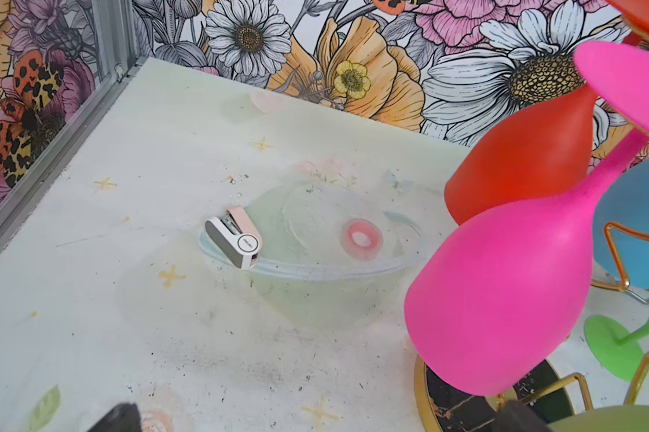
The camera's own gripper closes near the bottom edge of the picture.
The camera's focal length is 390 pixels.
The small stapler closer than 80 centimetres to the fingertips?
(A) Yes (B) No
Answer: A
